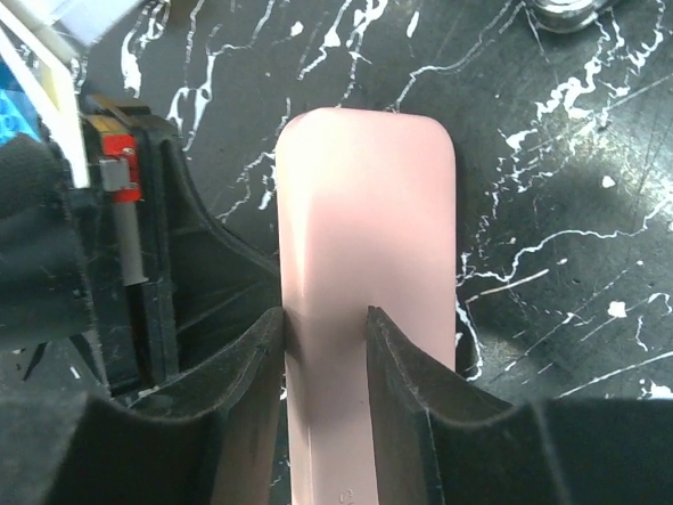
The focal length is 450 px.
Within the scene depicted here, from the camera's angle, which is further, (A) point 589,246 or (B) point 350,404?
(A) point 589,246

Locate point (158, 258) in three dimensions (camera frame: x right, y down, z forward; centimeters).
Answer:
(-5.9, 0.2, 14.8)

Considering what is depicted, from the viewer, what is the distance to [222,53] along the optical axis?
9.53 inches

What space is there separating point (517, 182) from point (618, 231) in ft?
0.135

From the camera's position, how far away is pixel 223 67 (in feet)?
0.796

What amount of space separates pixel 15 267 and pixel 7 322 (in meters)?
0.018

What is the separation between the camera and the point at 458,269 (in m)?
0.198

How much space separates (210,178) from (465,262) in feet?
0.493

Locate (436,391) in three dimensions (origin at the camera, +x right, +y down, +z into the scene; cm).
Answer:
(1.8, 2.5, 7.9)

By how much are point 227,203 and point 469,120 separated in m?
0.138

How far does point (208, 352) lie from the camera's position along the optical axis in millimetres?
190

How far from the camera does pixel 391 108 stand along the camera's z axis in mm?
203

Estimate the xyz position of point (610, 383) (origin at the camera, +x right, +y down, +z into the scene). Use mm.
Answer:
(108, 52, 175)

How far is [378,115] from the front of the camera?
0.150 m

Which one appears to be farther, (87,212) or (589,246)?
(589,246)

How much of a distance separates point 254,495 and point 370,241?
9.1 cm

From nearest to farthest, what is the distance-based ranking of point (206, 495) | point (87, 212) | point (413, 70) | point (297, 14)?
1. point (206, 495)
2. point (87, 212)
3. point (413, 70)
4. point (297, 14)

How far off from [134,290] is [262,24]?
154 mm

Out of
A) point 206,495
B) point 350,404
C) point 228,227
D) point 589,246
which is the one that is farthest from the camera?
point 228,227

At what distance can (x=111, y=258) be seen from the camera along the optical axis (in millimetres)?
135

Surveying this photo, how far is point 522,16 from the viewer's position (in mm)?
174

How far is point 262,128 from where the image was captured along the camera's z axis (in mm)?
236
